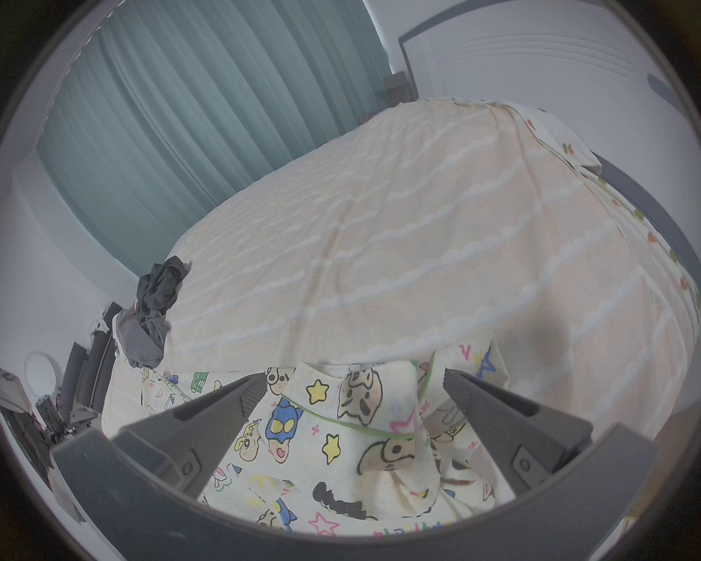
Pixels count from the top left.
How much distance separates the camera from the point at x=406, y=277?
a. 12.0 centimetres b. 21.8 centimetres
b. 21.8 centimetres

Give the depth of the point at x=276, y=428 relative to the camera.
a. 7.4 centimetres b. 4.1 centimetres c. 13.3 centimetres
c. 13.3 centimetres

What's the straight distance from the point at x=276, y=428 over to the point at x=447, y=293?
a. 20.8 centimetres b. 36.5 centimetres c. 64.1 centimetres
a. 20.8 centimetres

Tell me if the point at x=233, y=255 is farther away than the point at x=353, y=207.
a. No b. Yes
b. Yes

